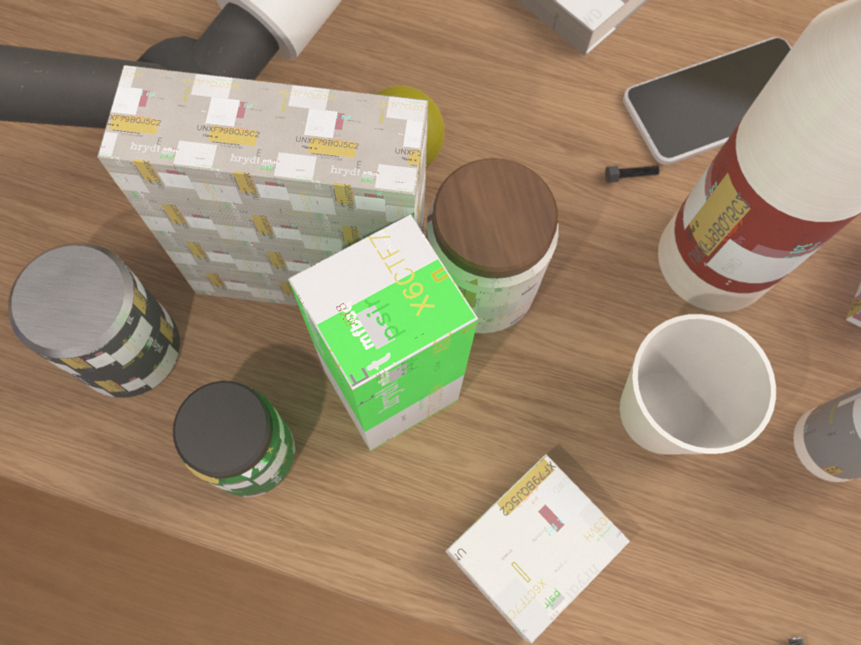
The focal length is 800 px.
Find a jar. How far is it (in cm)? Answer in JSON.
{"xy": [494, 237], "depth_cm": 48.4}
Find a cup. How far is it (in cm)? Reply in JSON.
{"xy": [697, 388], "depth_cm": 57.2}
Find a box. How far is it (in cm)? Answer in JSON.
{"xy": [261, 173], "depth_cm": 40.4}
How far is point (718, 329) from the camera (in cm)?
51.2
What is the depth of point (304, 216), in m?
0.443
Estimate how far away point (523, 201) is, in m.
0.492
